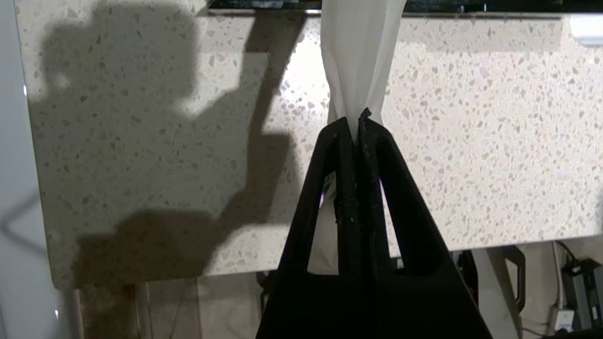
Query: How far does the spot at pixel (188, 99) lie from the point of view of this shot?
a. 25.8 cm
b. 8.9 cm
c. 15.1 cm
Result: a
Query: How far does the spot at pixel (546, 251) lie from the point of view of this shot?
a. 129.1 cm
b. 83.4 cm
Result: a
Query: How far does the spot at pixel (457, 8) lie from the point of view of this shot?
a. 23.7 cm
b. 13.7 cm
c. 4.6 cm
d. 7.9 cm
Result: a
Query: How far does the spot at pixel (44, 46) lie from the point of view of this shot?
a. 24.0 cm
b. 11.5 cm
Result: a
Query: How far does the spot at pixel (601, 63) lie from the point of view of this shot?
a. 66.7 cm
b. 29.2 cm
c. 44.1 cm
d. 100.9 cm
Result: b
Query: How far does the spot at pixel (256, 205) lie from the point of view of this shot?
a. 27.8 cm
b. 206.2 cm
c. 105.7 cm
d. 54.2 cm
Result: a
